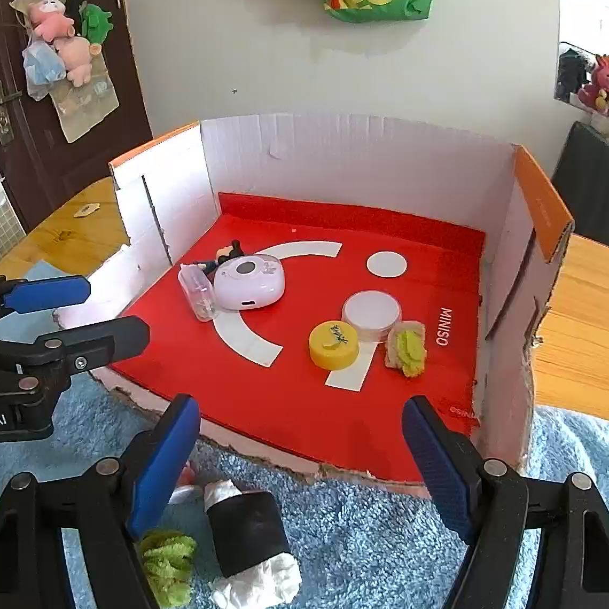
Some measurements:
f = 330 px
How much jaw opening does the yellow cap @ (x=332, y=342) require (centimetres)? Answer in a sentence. The real-world width of the yellow cap @ (x=332, y=342) is close to 2.8 centimetres.
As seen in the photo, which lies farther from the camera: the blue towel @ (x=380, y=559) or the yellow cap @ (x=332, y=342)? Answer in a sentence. In this photo, of the blue towel @ (x=380, y=559) and the yellow cap @ (x=332, y=342), the more distant one is the yellow cap.
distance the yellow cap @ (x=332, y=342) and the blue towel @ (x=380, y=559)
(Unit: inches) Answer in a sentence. The blue towel @ (x=380, y=559) lies at a distance from the yellow cap @ (x=332, y=342) of about 4.8 inches.
